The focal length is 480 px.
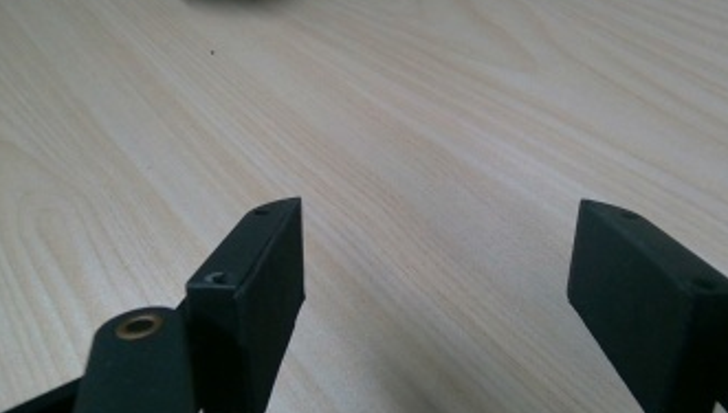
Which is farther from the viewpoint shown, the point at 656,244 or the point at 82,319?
the point at 82,319

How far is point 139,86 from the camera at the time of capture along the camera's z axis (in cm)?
20.8

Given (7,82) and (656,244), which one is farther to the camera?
(7,82)

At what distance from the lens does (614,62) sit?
0.565ft

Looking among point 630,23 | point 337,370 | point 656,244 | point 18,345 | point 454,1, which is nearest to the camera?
point 656,244

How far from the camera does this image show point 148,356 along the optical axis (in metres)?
0.061

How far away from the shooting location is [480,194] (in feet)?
0.505

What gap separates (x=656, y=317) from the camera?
7.0cm

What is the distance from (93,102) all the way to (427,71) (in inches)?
5.57

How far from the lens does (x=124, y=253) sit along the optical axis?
16.5 cm

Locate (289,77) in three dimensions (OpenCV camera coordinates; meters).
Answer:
(-0.030, -0.053, 0.196)

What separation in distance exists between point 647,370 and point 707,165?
0.343 feet

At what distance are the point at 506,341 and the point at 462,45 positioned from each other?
119mm

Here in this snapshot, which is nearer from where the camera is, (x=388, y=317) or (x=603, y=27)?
(x=388, y=317)

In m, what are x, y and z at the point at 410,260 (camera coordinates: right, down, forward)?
(0.014, 0.016, 0.147)

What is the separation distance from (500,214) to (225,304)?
0.103 meters

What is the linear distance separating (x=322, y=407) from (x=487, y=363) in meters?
0.045

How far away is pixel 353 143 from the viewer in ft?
0.568

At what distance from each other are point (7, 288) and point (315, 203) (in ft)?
0.348

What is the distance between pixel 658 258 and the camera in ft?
0.236

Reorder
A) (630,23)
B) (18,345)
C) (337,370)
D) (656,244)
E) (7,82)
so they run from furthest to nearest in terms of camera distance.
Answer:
(7,82)
(630,23)
(18,345)
(337,370)
(656,244)

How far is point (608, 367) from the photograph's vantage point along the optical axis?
0.121 meters

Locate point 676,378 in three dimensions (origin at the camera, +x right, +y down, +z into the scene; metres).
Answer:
(0.045, 0.025, 0.067)
